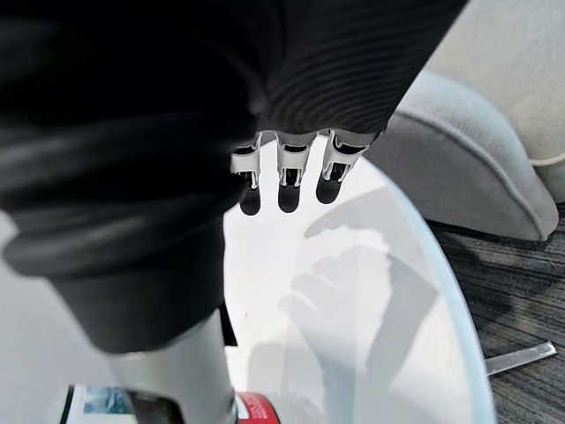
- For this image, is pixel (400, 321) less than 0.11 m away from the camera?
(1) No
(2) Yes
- (1)
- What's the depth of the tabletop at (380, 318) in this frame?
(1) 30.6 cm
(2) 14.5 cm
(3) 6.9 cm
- (2)
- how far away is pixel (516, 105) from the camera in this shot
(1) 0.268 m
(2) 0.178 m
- (1)
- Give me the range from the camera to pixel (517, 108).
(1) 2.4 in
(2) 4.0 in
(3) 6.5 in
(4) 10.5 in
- (4)
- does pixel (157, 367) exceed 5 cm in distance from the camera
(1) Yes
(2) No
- (1)
